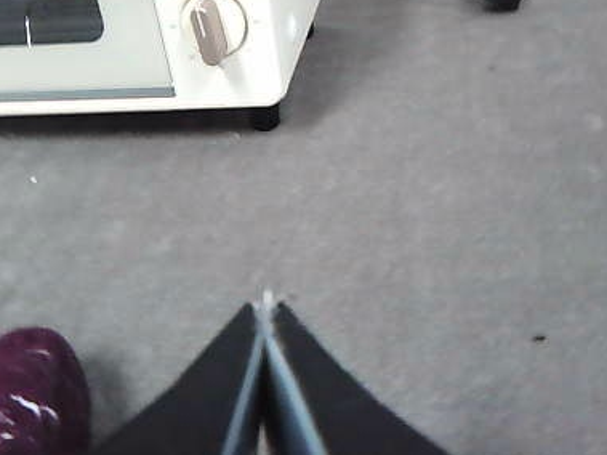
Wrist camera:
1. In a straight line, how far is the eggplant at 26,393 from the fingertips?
0.14 m
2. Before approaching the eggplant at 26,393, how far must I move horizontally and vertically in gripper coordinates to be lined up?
0.08 m left / 0.08 m down
